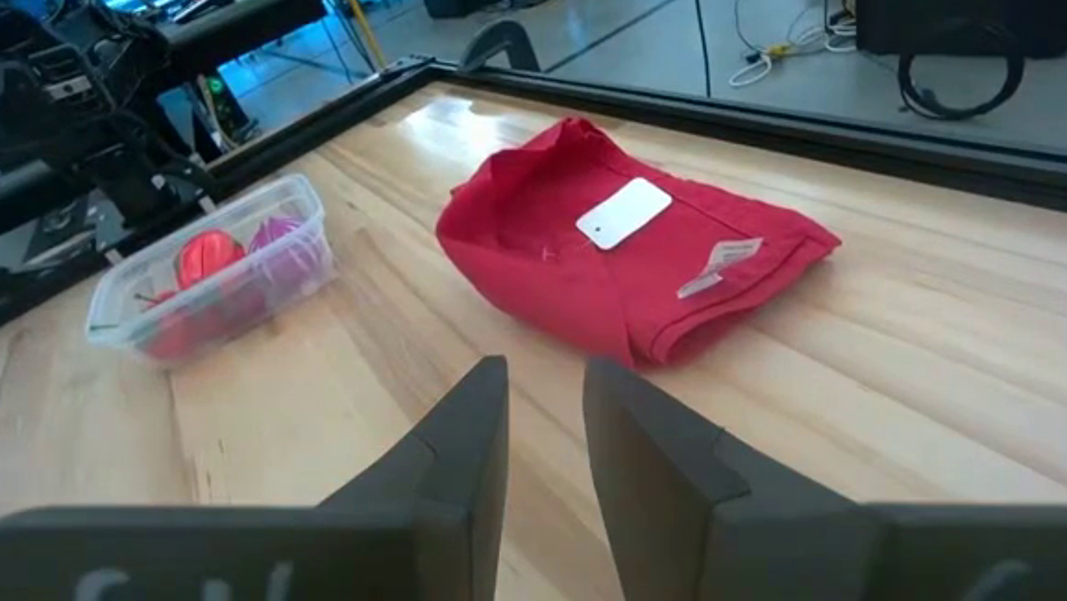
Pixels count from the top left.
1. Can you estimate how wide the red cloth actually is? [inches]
6.5 inches
